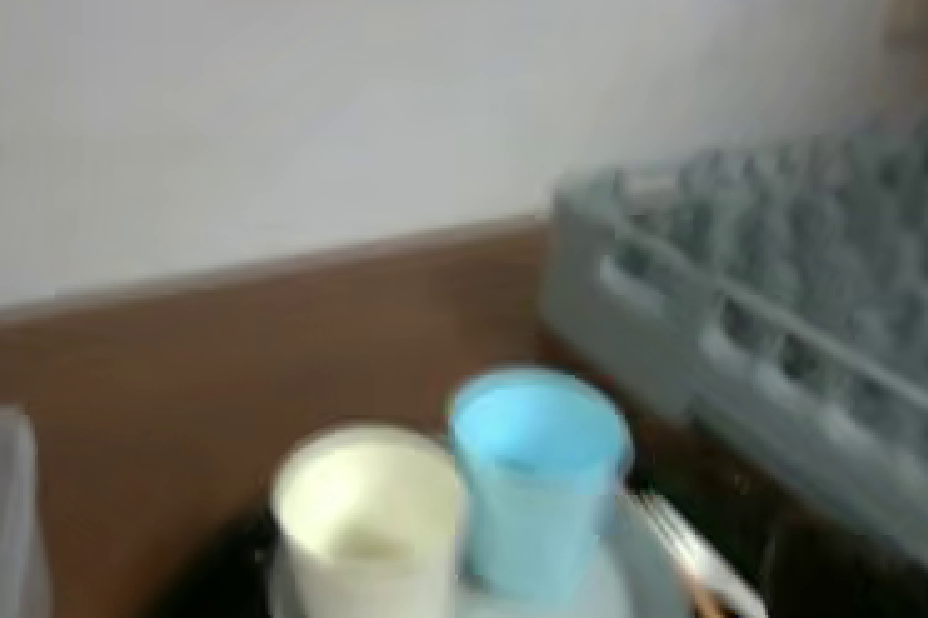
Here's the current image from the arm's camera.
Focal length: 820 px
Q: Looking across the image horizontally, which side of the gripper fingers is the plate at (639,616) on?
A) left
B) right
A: B
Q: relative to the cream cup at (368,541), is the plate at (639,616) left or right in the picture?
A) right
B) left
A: A
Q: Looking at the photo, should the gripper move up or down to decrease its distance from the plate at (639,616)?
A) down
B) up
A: A
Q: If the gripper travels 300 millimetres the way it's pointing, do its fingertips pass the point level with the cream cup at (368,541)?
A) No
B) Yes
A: B
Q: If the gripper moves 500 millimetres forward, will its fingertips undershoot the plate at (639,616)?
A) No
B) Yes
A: A
